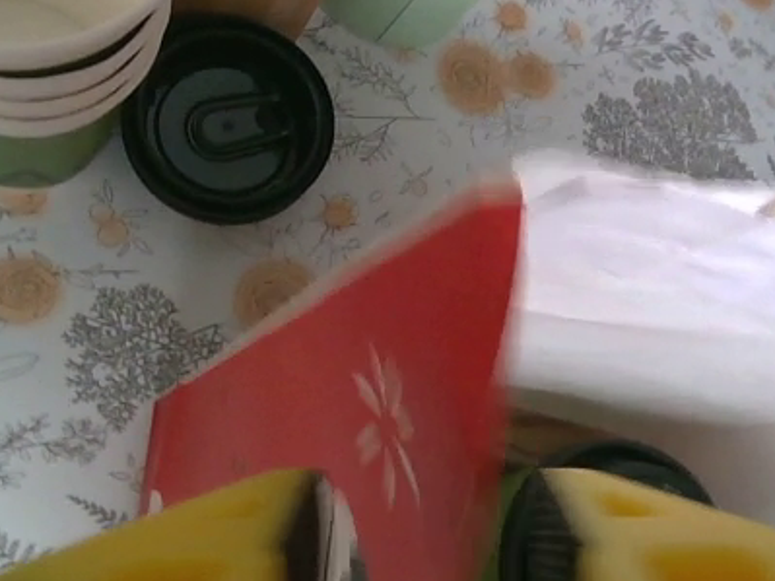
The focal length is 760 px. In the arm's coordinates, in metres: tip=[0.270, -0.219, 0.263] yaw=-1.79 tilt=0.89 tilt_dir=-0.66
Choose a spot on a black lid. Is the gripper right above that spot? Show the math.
Black lid: at (228, 123)
Where the gripper would land: (153, 492)
Offset right in the picture ≈ 0.015 m
Offset up in the picture ≈ 0.156 m
Picture right, in the arm's axes = (cos(yaw), sin(yaw)) = (cos(-1.79), sin(-1.79)) = (-0.217, -0.976)
Picture up, in the arm's axes = (-sin(yaw), cos(yaw)) = (0.976, -0.217)
Move = offset right × picture right + offset up × picture up = 0.015 × (-0.217, -0.976) + 0.156 × (0.976, -0.217) = (0.149, -0.048) m
New position = tip + move = (0.270, -0.219) + (0.149, -0.048) = (0.419, -0.267) m
Length of the move = √(0.149² + (-0.048)²) = 0.157 m
Lined up (within 0.02 m)? 0.157 ≥ 0.02, so no
